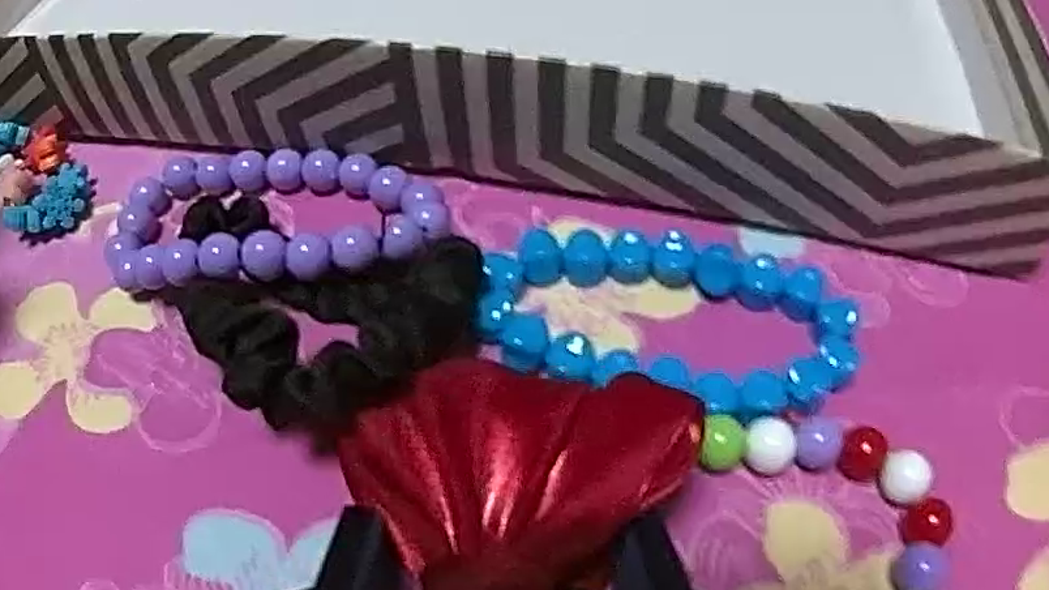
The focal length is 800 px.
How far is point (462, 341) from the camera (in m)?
0.15
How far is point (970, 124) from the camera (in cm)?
18.5
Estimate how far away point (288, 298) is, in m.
0.16
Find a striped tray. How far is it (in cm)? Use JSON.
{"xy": [770, 161], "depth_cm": 14.9}
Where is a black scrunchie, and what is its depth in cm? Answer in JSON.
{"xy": [407, 308], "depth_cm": 13.8}
